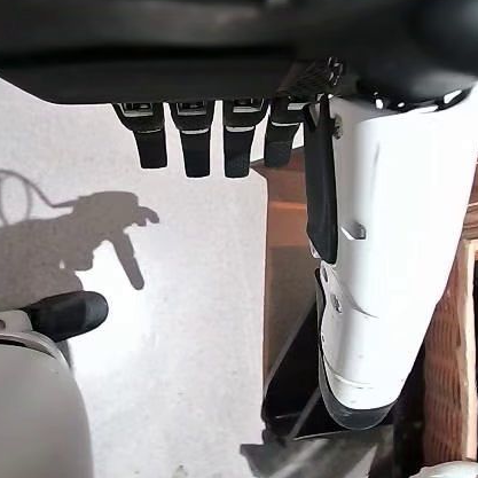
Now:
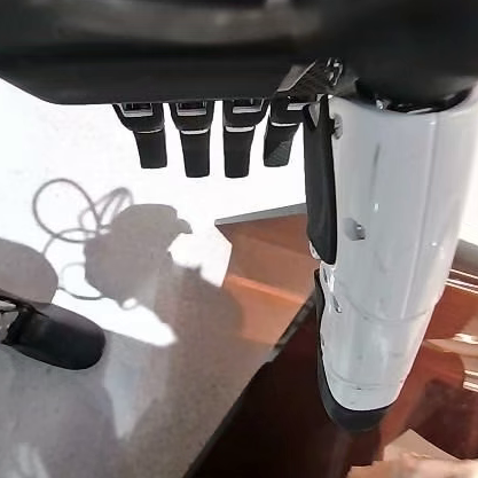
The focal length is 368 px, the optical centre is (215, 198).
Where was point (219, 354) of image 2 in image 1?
[286, 255]
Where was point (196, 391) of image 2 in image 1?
[277, 285]
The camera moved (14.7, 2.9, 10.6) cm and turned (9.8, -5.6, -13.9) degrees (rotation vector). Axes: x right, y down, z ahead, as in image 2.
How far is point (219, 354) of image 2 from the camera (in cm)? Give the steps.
Match in image 1: (286, 255)
Lens distortion: small
With the camera's turn undone = (286, 255) rotated by (-9.8, 5.6, 13.9) degrees = (303, 345)
Disparity in x = 303 − 219 = 84 px
Pixels from centre = 303 − 215 = 88 px
Depth = (focal length × move right − pixels from centre × move ahead) ÷ disparity = (368 × 14.7 − 88 × 10.6) ÷ 84 = (5409.6 − 932.8) ÷ 84 = 4476.8 ÷ 84 = 53.3 cm
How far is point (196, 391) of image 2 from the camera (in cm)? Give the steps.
Match in image 1: (277, 285)
Lens distortion: small
With the camera's turn undone = (277, 285) rotated by (-9.8, 5.6, 13.9) degrees = (287, 375)
Disparity in x = 287 − 196 = 91 px
Pixels from centre = 287 − 215 = 72 px
Depth = (focal length × move right − pixels from centre × move ahead) ÷ disparity = (368 × 14.7 − 72 × 10.6) ÷ 91 = (5409.6 − 763.2) ÷ 91 = 4646.4 ÷ 91 = 51.1 cm
